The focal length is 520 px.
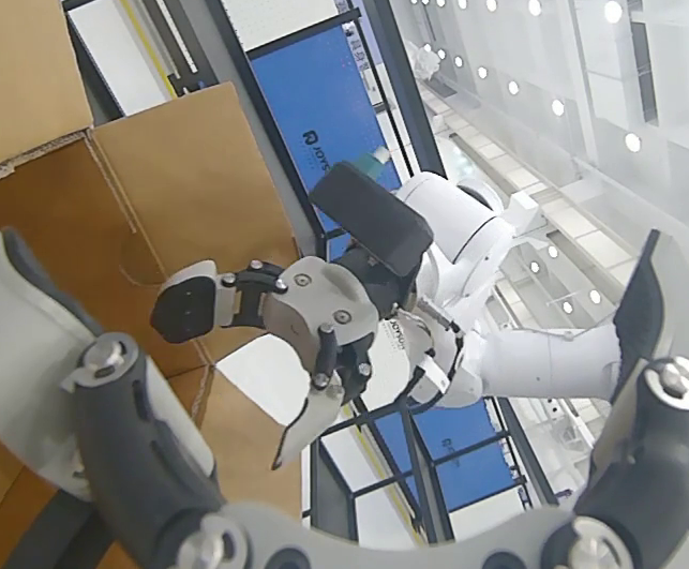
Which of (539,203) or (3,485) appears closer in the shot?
(3,485)

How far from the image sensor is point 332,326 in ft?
1.080

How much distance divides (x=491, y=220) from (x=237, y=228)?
22.7 cm

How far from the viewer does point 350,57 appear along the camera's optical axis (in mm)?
2719

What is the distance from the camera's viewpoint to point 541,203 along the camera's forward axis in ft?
22.880

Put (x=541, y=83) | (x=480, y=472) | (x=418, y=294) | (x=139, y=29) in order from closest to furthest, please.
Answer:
(x=418, y=294)
(x=139, y=29)
(x=480, y=472)
(x=541, y=83)

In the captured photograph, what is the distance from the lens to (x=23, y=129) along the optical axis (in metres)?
0.293

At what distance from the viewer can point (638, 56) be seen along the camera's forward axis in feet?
16.806

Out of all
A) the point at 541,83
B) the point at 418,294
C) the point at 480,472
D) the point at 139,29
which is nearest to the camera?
the point at 418,294

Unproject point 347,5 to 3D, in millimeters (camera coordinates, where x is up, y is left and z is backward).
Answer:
(1503, -6, -2614)

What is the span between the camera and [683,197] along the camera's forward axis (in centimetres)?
542.1

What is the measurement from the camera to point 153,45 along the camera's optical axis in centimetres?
263.5

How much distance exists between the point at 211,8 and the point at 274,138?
32.7cm

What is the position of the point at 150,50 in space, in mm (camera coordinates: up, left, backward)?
(1202, 1010, -2599)

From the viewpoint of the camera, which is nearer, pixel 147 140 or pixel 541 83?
pixel 147 140

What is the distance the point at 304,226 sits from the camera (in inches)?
49.73

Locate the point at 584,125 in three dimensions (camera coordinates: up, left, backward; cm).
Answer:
(202.2, -309.3, -614.7)

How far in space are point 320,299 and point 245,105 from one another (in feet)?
2.971

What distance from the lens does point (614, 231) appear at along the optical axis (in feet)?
20.534

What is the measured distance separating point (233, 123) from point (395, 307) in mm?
219

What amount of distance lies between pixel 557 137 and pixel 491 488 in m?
5.074

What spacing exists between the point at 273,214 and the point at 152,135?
12.7 cm

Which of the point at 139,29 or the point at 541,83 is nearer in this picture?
the point at 139,29
